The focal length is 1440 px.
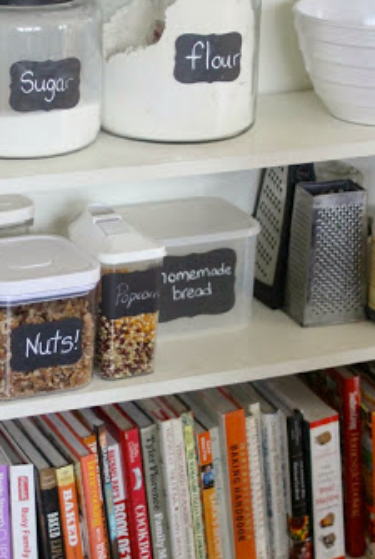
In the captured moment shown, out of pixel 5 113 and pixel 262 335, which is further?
pixel 262 335

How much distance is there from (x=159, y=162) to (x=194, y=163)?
0.04 m

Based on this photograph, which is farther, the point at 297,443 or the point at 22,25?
the point at 297,443

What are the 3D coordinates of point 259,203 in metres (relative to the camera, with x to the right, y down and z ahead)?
(0.10, -0.11, 2.04)

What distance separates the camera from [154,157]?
5.47ft

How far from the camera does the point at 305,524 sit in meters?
1.97

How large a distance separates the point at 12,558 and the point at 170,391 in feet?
0.94

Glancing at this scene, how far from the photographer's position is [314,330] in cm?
194

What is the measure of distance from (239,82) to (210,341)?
1.18ft

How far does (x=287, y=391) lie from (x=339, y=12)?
1.71 feet

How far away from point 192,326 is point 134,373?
0.17 metres

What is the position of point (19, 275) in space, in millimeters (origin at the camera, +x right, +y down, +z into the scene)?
(-193, -5, 1655)

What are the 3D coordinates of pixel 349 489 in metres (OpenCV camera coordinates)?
(0.22, 0.29, 2.00)

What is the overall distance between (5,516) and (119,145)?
477 mm

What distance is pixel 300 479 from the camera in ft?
6.39

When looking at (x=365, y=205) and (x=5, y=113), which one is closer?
(x=5, y=113)

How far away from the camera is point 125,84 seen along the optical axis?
170 centimetres

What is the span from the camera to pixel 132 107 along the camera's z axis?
1.70 meters

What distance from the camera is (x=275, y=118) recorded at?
186 cm

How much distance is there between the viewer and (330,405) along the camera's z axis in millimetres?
2004

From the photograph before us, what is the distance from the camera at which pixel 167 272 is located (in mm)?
1870
